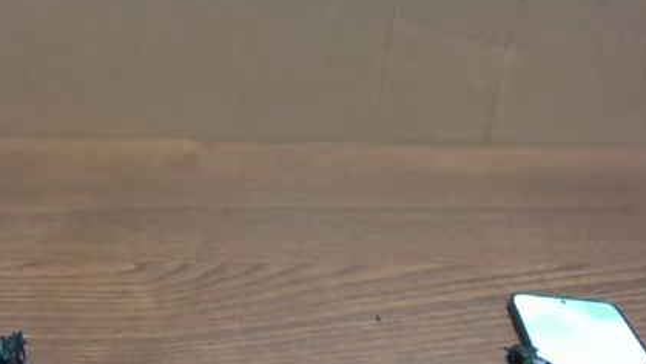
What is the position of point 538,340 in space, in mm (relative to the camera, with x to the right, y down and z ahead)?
(141, 104, 340)

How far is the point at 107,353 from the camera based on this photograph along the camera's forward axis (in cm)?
29.8

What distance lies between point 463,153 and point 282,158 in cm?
21.6

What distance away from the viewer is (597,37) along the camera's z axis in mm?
613

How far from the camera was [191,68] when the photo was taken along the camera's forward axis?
0.554m

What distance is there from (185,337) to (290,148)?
30.6 cm

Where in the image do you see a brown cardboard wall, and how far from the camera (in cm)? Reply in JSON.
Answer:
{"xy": [270, 28], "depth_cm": 54.8}

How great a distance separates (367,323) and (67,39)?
43.2 cm

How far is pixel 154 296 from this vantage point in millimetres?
347

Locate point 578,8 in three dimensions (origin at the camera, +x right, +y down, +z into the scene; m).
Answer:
(0.283, -0.193, 0.594)

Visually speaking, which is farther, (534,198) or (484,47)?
(484,47)

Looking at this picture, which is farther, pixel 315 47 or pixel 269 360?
pixel 315 47

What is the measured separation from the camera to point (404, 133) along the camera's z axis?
0.629m

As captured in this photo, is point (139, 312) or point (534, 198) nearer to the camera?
point (139, 312)

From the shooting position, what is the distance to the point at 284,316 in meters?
0.343

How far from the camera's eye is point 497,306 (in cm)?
37.5

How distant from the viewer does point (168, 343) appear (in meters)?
0.311

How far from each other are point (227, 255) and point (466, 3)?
38.5 cm
